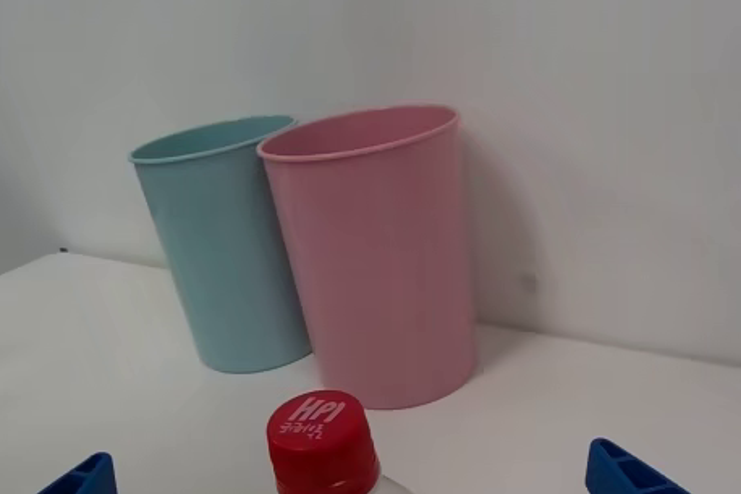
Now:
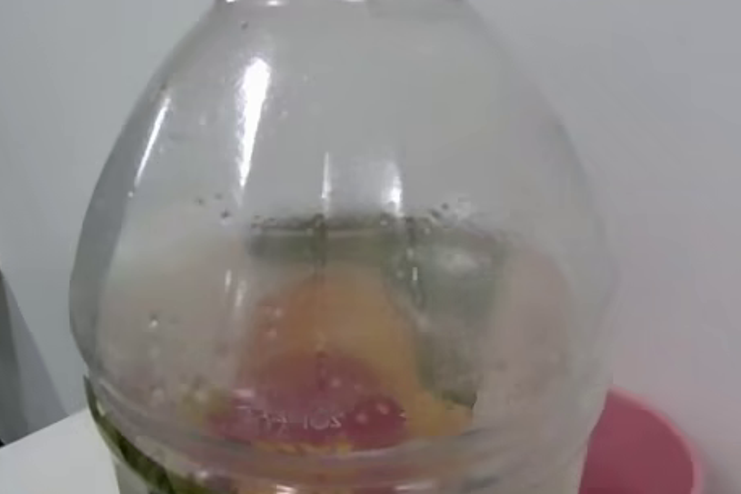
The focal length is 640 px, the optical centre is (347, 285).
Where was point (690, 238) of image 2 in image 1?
out of view
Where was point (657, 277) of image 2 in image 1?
[435, 13]
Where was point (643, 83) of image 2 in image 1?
out of view
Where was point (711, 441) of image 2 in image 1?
[476, 120]
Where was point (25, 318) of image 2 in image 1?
out of view
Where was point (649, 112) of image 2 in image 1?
out of view
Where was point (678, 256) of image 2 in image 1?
out of view
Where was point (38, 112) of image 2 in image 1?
out of view
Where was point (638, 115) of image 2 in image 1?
out of view
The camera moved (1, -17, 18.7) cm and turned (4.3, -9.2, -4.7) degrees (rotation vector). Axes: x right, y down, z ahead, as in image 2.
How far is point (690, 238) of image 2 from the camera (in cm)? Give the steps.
Match in image 1: out of view, so can't triangulate
Depth by eye ≈ 31.1 cm
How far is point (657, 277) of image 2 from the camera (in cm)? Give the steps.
Match in image 1: (435, 13)
Lens distortion: small
With the camera's turn undone = (435, 13) rotated by (-4.3, 9.2, 4.7) degrees = (559, 71)
Parallax in y = 71 - 277 = -206 px
Pixels from centre = 71 - 285 = -214 px
Depth = (focal length × move down - pixels from centre × move ahead) / parallax = (640 × (-17) - (-214) × 18.7) / (-206) = (-10880 - (-4001.8)) / (-206) = -6878.2 / (-206) = 33.4 cm
